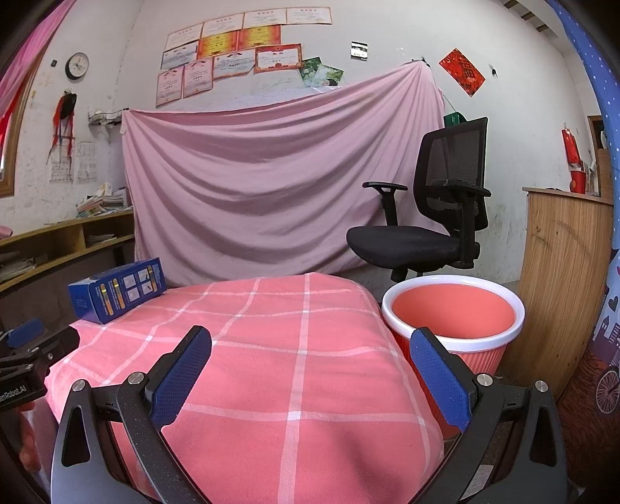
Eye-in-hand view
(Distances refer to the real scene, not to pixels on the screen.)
1. Pixel x=336, y=70 is how far from pixel x=393, y=88?
34.4 cm
2. distance from camera to pixel x=374, y=293?
135.5 cm
3. How far away from the viewer does pixel x=296, y=146 sit?
112.0 cm
4. Estimate the camera's range to pixel x=123, y=228.
103.0 cm
